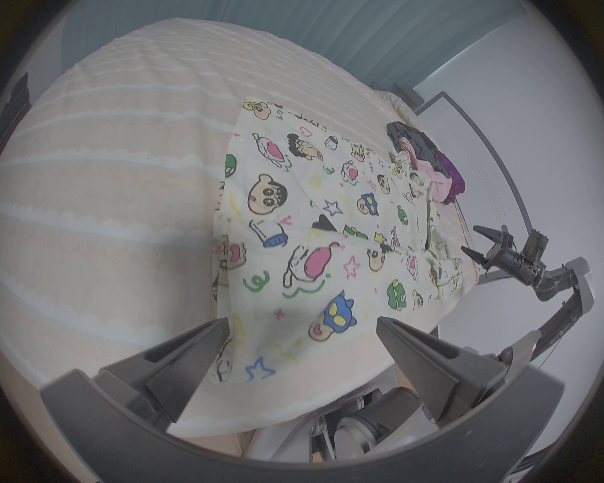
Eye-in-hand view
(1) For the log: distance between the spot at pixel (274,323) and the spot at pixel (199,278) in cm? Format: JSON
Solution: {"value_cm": 6.7}
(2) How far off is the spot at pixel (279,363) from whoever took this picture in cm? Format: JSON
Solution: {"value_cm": 11.1}
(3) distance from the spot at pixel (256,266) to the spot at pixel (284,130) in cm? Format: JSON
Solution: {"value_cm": 20.9}
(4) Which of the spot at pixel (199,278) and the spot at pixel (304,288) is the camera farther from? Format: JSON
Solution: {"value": "spot at pixel (304,288)"}
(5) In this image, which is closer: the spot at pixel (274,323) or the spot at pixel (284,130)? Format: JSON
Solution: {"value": "spot at pixel (274,323)"}
